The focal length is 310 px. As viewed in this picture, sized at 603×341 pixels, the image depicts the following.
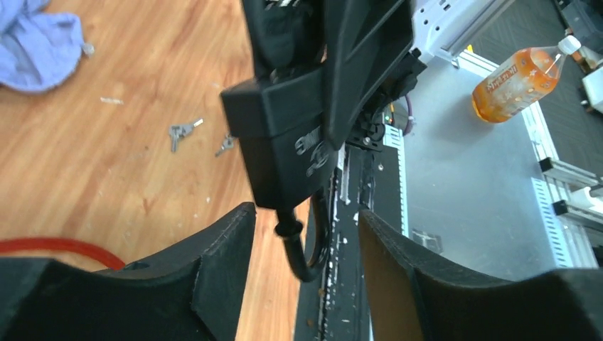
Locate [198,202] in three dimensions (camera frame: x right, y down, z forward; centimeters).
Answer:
(-13.7, 3.6, 38.9)

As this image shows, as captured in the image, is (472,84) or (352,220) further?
(472,84)

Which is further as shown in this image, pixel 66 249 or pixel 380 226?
pixel 66 249

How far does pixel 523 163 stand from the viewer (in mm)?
685

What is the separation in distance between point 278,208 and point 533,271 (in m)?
0.618

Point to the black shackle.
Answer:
[301,253]

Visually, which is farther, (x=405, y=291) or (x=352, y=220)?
(x=352, y=220)

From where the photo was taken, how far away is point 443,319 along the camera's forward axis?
5.5 cm

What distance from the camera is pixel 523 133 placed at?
741 mm

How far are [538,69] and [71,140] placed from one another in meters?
0.772

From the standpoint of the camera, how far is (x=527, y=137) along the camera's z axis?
0.741 m

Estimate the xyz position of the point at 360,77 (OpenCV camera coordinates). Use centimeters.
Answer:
(2.4, -4.3, 13.7)

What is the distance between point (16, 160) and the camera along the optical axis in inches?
13.23

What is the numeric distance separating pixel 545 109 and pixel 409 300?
3.175m

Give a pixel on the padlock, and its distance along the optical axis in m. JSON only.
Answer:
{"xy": [284, 149], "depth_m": 0.110}

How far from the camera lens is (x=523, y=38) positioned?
3016mm

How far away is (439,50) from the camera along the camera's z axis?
0.768 meters

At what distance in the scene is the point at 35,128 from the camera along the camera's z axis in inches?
14.05

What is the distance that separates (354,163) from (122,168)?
1.091 ft
